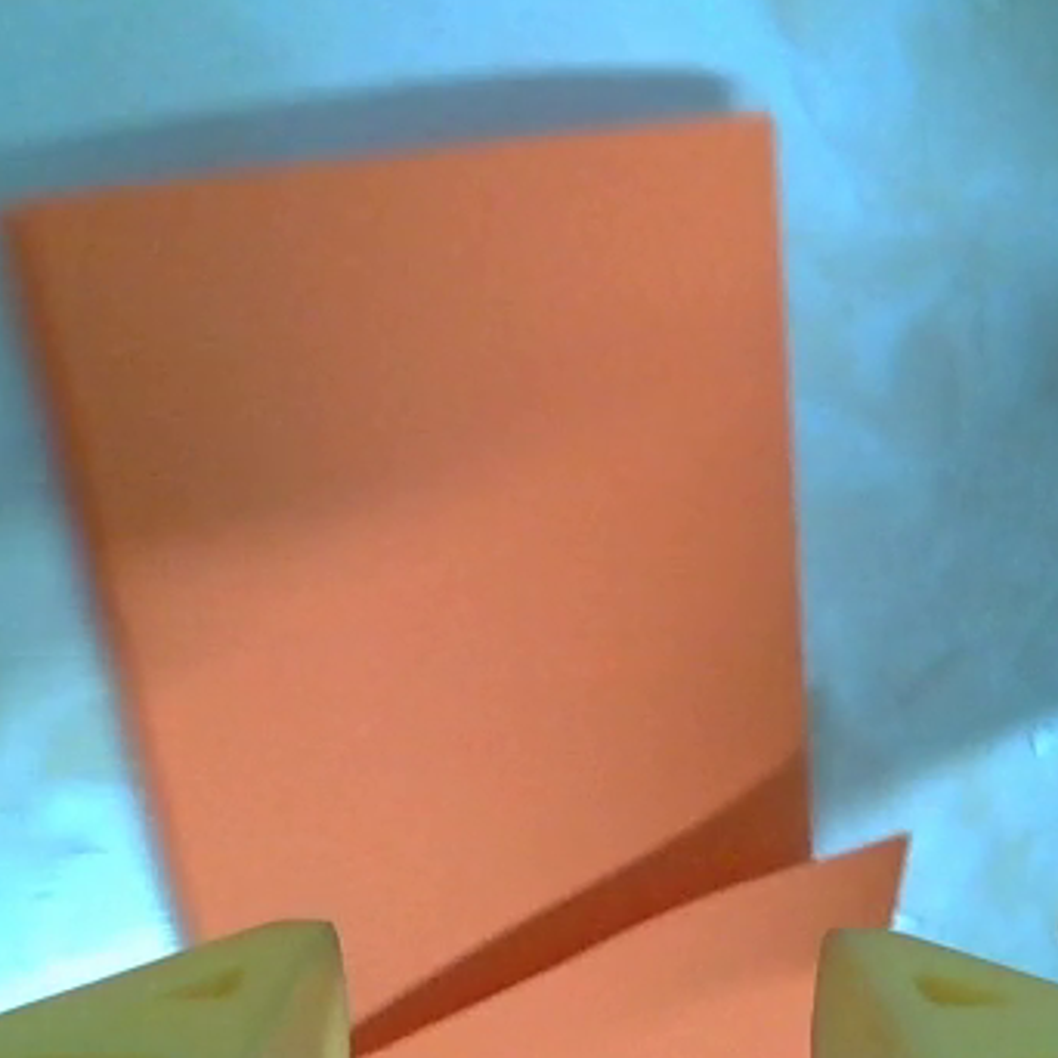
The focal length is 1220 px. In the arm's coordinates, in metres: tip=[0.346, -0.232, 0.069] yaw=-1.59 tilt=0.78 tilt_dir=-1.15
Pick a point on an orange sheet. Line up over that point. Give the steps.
Orange sheet: pixel (422, 425)
Going straight down, the gripper lands at: (251, 799)
Offset right in the image ≈ 0.022 m
Offset up in the image ≈ 0.040 m
Image right, in the arm's axes = (cos(yaw), sin(yaw)) = (cos(-1.59), sin(-1.59)) = (-0.019, -1.000)
Image up, in the arm's axes = (-sin(yaw), cos(yaw)) = (1.000, -0.019)
Move = offset right × image right + offset up × image up = 0.022 × (-0.019, -1.000) + 0.040 × (1.000, -0.019) = (0.040, -0.023) m
Target = tip + move = (0.346, -0.232) + (0.040, -0.023) = (0.386, -0.255) m
Distance to move = √(0.040² + (-0.023)²) = 0.046 m
Lined up before the move (within 0.02 m)? 0.046 ≥ 0.02, so no
